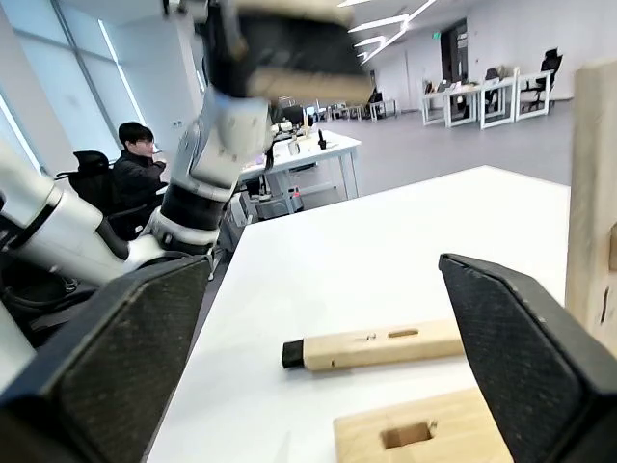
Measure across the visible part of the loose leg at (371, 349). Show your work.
Physical size ≈ 3.4 cm
Endpoints: (369, 330), (373, 364)
Apparent size = √((373 - 369)² + (364 - 330)²) = 34 px
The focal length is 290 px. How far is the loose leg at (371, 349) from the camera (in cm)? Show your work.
Distance = focal length × physical size / apparent size = 290 × 3.4 / 34 = 29.0 cm
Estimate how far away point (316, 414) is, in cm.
26.7
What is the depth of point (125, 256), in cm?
28.4
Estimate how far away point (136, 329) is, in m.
0.062
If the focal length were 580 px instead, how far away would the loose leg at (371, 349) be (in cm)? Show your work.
Distance = focal length × physical size / apparent size = 580 × 3.4 / 34 = 58.0 cm
